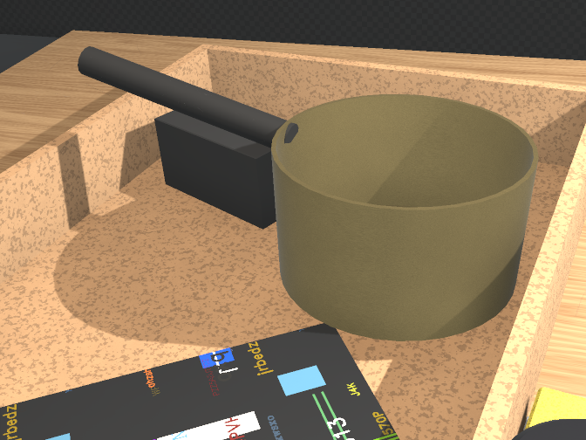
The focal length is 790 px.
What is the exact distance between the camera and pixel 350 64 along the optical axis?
0.742 metres

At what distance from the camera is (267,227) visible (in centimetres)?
64.3

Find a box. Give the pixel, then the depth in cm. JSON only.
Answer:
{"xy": [217, 168], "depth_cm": 64.7}

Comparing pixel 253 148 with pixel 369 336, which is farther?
pixel 253 148

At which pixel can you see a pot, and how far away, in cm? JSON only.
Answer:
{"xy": [384, 165], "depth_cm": 60.5}

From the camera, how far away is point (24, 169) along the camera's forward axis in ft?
1.974

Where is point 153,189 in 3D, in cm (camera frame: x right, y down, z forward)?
(-12.3, -2.7, 70.8)

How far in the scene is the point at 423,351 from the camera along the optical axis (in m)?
0.504

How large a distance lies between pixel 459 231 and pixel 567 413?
0.372 ft

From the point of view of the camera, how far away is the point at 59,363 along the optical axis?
0.519 metres

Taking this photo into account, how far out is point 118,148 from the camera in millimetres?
700

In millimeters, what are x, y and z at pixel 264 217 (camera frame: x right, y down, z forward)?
(-23, -2, 636)

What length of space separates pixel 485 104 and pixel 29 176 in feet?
1.276

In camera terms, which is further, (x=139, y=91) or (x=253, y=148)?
(x=253, y=148)

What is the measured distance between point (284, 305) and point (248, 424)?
13.2 centimetres

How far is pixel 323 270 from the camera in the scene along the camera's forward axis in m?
0.481

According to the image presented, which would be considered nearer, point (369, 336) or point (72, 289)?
point (369, 336)

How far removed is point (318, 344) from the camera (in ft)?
1.598

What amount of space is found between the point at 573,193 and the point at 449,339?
0.417 feet
